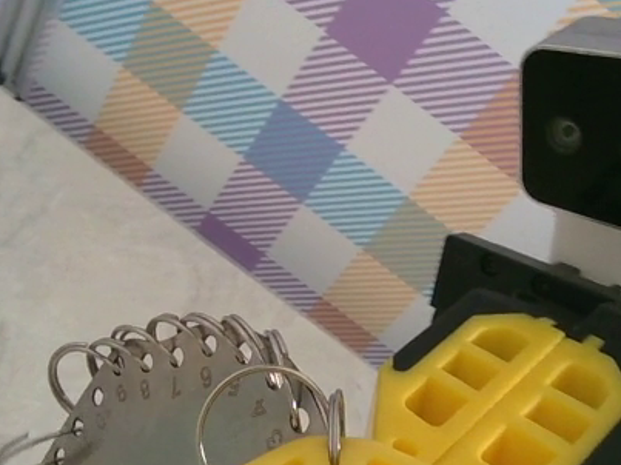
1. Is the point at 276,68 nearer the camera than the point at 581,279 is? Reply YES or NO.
NO
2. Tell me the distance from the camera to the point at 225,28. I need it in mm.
about 654 millimetres
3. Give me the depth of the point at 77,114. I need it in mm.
about 754 millimetres
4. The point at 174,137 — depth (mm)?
about 729 millimetres
